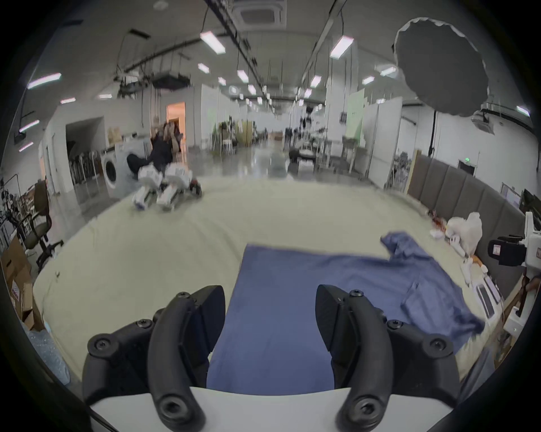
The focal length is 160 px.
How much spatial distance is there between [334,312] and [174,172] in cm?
74.7

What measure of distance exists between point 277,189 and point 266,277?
0.60 metres

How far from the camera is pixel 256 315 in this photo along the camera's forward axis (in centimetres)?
27.5

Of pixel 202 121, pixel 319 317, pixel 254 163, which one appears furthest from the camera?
pixel 202 121

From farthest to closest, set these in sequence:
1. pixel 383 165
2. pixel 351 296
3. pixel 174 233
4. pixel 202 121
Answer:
pixel 202 121
pixel 383 165
pixel 174 233
pixel 351 296

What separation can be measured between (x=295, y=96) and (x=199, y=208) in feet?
24.09

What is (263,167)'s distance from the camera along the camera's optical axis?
3513 millimetres

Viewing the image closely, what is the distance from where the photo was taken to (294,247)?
468 mm

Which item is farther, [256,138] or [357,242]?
[256,138]

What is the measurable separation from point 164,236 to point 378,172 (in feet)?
11.08

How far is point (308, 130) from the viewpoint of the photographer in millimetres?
3497

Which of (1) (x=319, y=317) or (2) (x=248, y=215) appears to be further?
(2) (x=248, y=215)

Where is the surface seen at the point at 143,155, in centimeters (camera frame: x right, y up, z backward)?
(-196.1, 94.0, -183.8)

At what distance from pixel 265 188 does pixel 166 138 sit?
1.74 meters

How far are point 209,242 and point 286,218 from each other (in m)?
0.30

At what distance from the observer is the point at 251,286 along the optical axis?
0.34m

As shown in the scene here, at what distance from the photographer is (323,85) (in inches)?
197.41

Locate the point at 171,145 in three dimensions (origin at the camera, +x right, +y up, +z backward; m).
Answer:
(-1.266, 0.906, -1.644)

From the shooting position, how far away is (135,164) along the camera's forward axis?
1.20 metres

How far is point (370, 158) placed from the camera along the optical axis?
294.5cm

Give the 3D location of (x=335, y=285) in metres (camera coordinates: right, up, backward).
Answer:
(0.156, -0.167, -0.345)

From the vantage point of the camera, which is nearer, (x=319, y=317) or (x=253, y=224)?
(x=319, y=317)

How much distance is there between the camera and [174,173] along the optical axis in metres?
0.61
